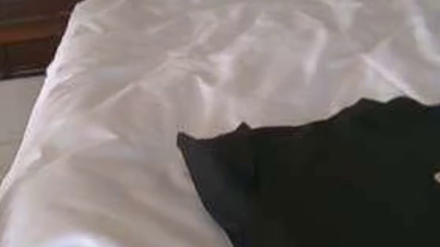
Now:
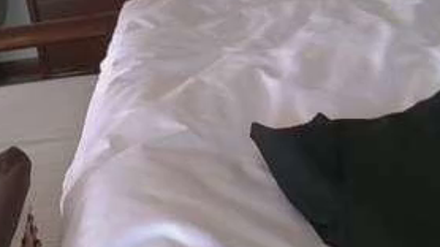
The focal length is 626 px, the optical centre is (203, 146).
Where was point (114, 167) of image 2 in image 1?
[41, 178]
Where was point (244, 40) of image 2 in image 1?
[187, 45]
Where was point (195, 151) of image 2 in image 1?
[123, 160]
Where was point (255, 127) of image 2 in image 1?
[181, 136]
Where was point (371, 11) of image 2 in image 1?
[312, 15]
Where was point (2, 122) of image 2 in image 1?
out of view
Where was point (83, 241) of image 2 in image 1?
out of view
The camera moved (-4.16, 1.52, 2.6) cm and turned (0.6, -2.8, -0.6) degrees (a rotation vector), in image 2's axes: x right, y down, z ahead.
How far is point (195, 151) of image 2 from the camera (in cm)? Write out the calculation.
Same point in image 1: (123, 160)
Lens distortion: small
With the camera's turn undone = (123, 160) rotated by (-0.6, 2.8, 0.6) degrees = (154, 166)
Shift in x = 154 - 195 = -41 px
Pixels from centre = 154 - 203 = -49 px
Depth = (focal length * move right - pixels from centre * move ahead) / shift = (626 * (-4.16) - (-49) * 2.6) / (-41) = (-2604.16 - (-127.4)) / (-41) = -2476.76 / (-41) = 60.4 cm
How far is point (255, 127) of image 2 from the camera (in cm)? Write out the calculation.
Same point in image 1: (181, 136)
Lens distortion: small
With the camera's turn undone = (181, 136) rotated by (-0.6, 2.8, 0.6) degrees = (212, 142)
Shift in x = 212 - 255 = -43 px
Pixels from centre = 212 - 203 = 9 px
Depth = (focal length * move right - pixels from centre * move ahead) / shift = (626 * (-4.16) - 9 * 2.6) / (-43) = (-2604.16 - 23.4) / (-43) = -2627.56 / (-43) = 61.1 cm
